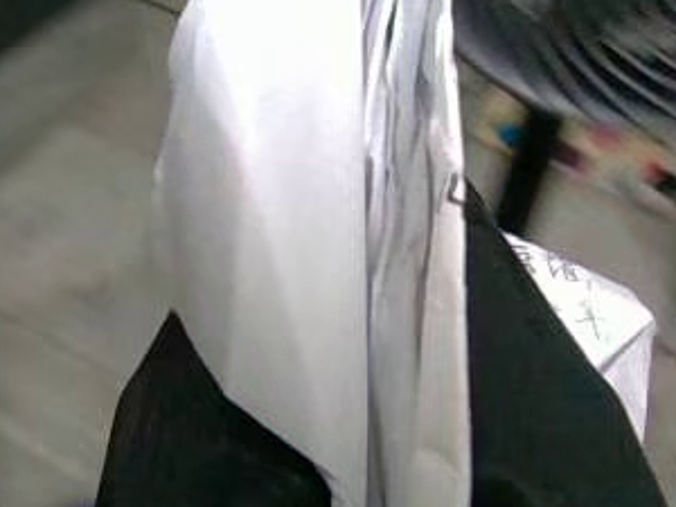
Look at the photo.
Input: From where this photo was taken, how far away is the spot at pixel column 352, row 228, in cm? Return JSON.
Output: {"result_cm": 6.3}
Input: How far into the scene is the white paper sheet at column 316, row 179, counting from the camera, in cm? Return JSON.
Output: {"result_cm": 6.3}
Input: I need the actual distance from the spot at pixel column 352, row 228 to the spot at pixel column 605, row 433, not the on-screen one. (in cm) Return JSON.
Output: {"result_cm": 2.2}
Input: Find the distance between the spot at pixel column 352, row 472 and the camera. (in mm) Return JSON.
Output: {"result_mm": 63}
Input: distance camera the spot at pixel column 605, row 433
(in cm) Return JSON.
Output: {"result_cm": 6.6}
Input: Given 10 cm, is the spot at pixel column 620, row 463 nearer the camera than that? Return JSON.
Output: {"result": true}
